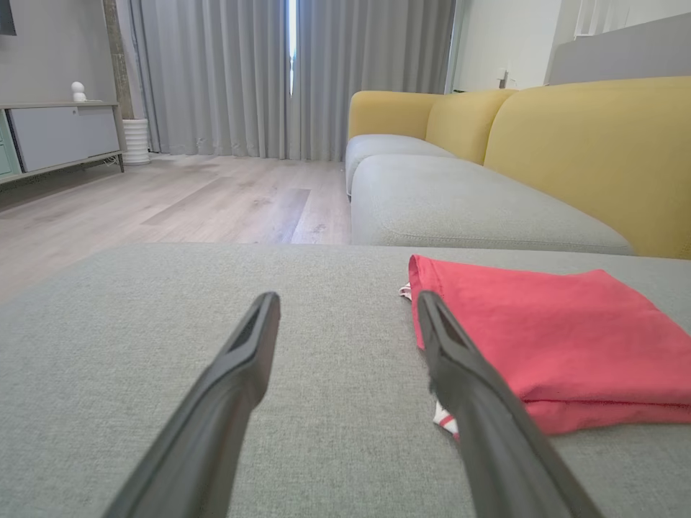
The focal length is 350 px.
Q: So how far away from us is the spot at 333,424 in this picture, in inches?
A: 8
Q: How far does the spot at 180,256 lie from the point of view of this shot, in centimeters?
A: 44
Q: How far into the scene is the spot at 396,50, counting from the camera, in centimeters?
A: 330
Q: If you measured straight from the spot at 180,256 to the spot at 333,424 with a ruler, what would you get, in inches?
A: 13
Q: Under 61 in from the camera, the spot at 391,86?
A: no
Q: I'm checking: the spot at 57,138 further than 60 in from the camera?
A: yes
